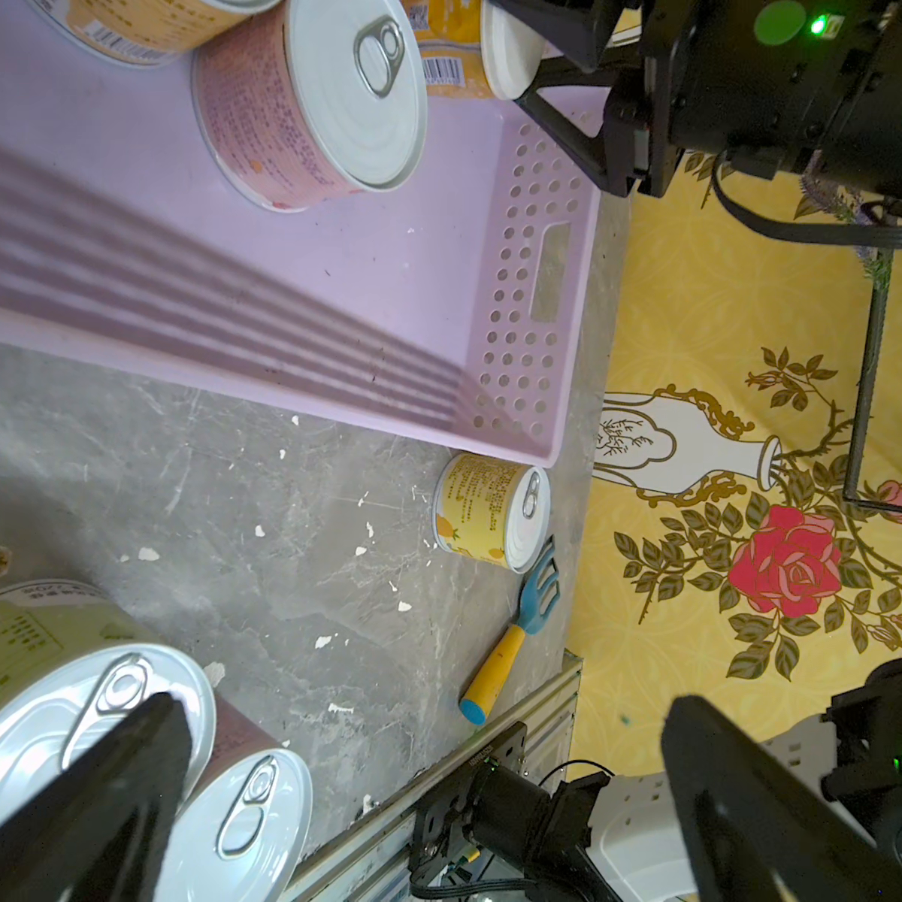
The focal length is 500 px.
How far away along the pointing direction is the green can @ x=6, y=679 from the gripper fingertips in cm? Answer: 2.9 cm
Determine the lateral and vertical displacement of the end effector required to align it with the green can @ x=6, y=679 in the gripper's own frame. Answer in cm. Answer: 10.8 cm left and 2.5 cm down
